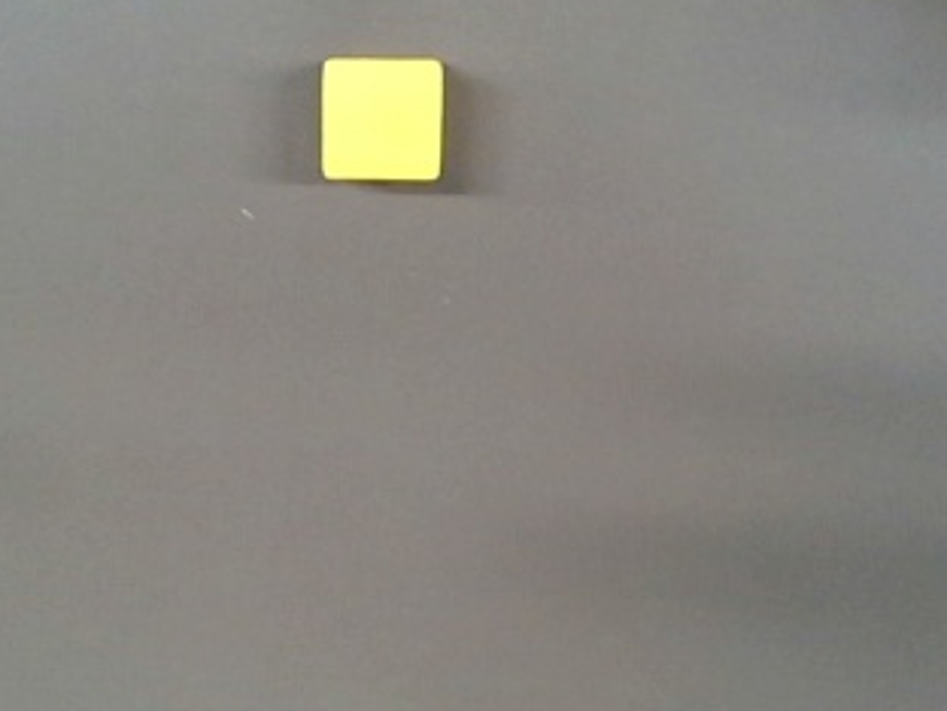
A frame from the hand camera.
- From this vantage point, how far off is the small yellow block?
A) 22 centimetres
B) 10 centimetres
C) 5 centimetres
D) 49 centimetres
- D) 49 centimetres
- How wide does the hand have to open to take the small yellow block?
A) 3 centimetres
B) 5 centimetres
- B) 5 centimetres
